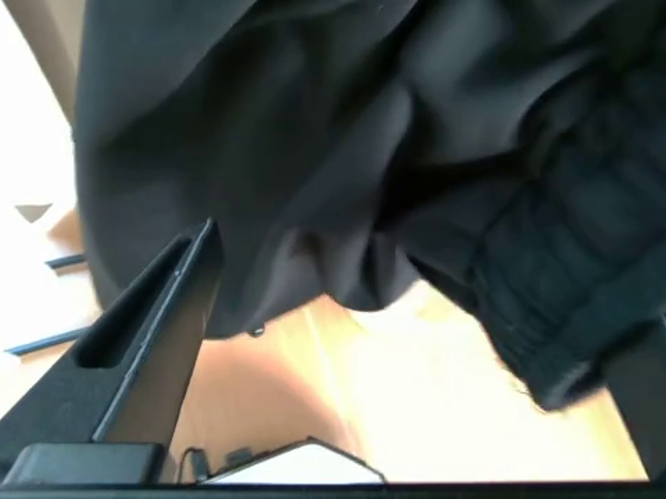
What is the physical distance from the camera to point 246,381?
1.043 m

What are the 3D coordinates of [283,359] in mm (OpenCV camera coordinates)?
(-112, 261, 1083)

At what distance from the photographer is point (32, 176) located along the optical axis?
0.661 meters

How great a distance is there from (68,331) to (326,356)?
562mm

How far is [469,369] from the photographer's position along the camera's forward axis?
3.967 feet

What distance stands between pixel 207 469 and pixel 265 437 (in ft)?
0.776

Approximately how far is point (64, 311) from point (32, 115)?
21.78 inches

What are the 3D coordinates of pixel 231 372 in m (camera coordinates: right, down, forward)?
(-0.227, 0.278, 1.040)

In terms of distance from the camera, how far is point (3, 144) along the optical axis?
0.572 metres

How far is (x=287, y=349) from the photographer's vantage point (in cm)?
109.4

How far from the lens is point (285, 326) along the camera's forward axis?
43.74 inches

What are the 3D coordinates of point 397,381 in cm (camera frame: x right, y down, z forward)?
(16.9, 33.7, 114.2)

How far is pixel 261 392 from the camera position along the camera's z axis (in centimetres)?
104.3

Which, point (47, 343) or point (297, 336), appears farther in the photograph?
point (297, 336)

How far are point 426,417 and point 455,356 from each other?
0.609ft

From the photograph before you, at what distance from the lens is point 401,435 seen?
1097mm

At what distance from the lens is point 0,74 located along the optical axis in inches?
19.35

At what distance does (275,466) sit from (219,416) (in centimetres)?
26.3

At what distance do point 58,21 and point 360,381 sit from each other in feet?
2.994
